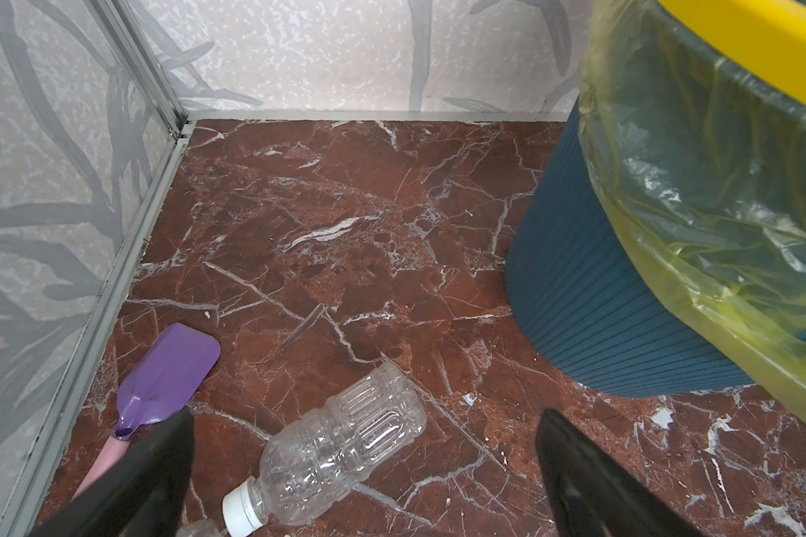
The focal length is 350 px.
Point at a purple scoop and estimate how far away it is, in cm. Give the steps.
Location: (158, 388)
Edge pixels: (137, 365), (185, 404)
Apparent size = √((185 - 137)² + (404 - 365)²) = 62 px
Actual size ≈ 5.9 cm
Distance = focal length × actual size / apparent size = 350 × 5.9 / 62 = 33.3 cm
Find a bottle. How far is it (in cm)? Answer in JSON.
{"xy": [326, 451], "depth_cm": 25.5}
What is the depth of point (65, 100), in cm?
38.7
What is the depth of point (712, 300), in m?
0.16
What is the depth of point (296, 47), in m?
0.48
